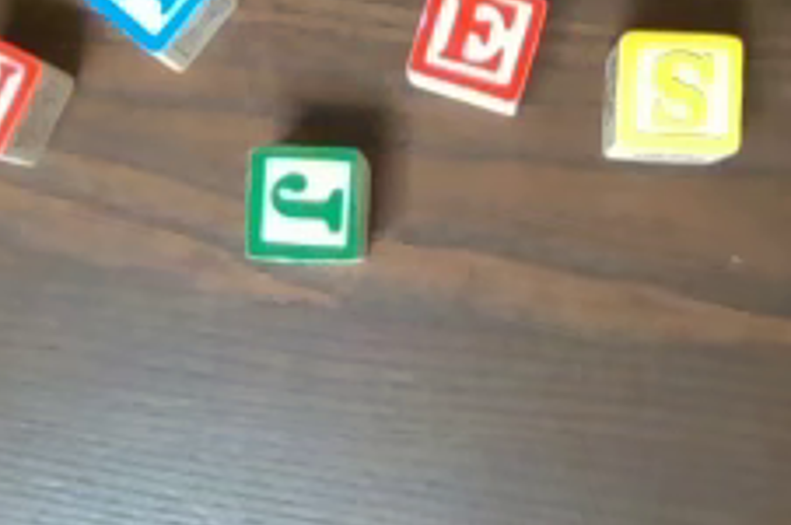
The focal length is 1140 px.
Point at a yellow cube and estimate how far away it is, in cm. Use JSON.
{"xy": [677, 68], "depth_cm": 28.6}
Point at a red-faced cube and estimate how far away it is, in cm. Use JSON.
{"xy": [481, 22], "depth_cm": 29.7}
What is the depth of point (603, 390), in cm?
31.1
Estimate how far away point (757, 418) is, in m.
0.30
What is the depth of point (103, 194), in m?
0.34
